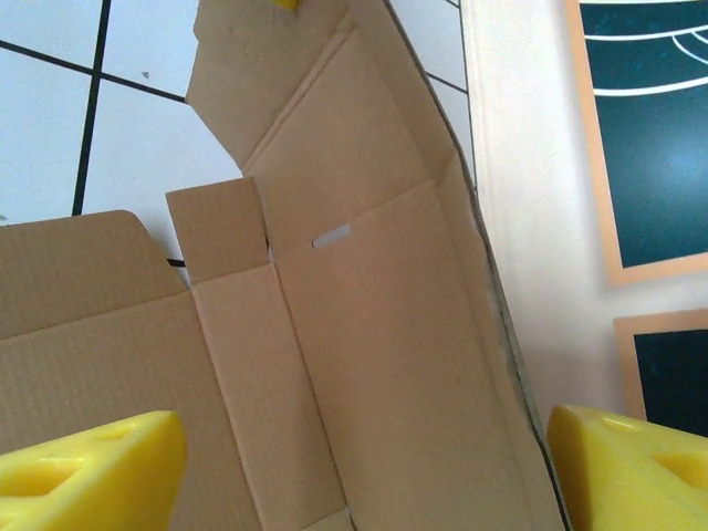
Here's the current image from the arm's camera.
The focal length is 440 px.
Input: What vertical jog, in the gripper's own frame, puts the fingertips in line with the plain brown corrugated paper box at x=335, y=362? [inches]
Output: 2 down
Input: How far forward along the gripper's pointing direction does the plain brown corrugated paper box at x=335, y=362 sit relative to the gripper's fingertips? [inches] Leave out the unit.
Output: 4
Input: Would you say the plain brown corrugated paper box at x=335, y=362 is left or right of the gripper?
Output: left
